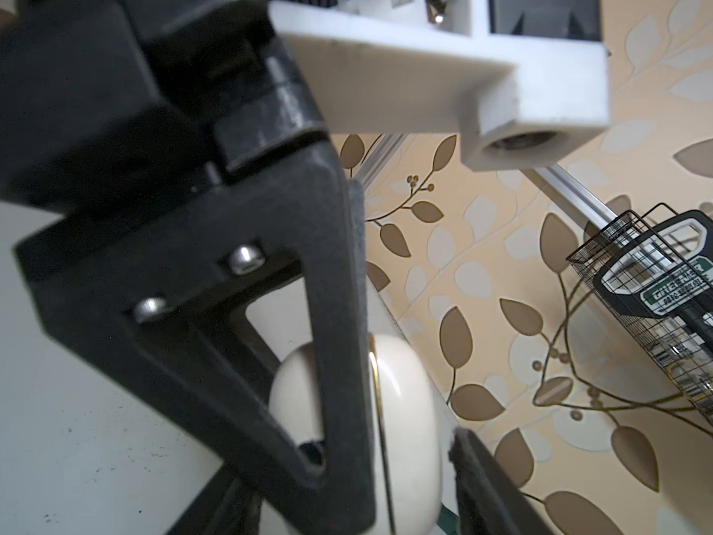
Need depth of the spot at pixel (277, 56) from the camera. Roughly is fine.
6 cm
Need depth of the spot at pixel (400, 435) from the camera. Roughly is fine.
8 cm
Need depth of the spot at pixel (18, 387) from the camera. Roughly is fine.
27 cm
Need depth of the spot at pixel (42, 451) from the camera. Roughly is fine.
25 cm
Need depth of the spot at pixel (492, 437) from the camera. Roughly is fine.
63 cm
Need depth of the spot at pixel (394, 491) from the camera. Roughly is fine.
8 cm
